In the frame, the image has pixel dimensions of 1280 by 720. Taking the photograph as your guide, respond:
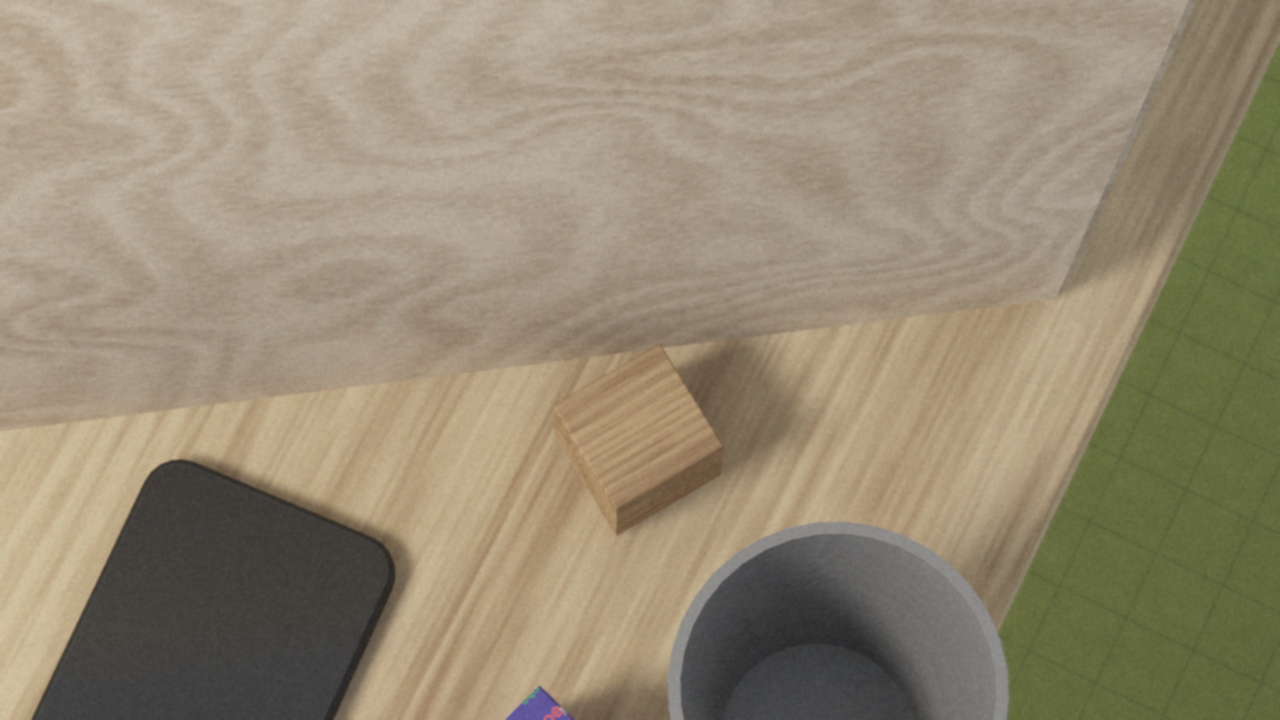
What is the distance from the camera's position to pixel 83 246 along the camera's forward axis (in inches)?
31.75

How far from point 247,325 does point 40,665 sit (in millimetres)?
117

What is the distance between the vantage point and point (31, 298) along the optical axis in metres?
0.839

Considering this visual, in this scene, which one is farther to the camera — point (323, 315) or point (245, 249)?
point (323, 315)

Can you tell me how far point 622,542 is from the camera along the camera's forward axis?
943 mm

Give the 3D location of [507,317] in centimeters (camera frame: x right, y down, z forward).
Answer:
(-3.4, -1.1, 90.9)

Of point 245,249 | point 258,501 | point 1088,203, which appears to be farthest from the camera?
point 258,501

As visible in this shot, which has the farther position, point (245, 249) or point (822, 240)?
point (822, 240)

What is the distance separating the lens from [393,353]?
92.7 centimetres

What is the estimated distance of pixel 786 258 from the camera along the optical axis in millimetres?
891

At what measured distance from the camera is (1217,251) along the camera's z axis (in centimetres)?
170.0

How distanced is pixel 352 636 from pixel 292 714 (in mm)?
25

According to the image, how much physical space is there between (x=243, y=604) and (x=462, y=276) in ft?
0.394

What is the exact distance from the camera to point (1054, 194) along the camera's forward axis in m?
0.868

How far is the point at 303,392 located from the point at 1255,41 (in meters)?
0.278

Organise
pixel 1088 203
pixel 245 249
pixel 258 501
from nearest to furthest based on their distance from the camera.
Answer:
pixel 245 249 → pixel 1088 203 → pixel 258 501

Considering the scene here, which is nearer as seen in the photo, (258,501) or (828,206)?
(828,206)

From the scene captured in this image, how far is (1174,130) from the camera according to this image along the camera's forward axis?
3.200 ft

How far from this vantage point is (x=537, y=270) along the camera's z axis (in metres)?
0.872

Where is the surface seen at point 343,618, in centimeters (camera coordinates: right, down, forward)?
(-7.7, 6.7, 92.9)

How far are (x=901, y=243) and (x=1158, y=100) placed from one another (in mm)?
123

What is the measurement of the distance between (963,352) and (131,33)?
1.103ft

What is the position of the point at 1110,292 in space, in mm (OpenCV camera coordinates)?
(127, -18, 963)
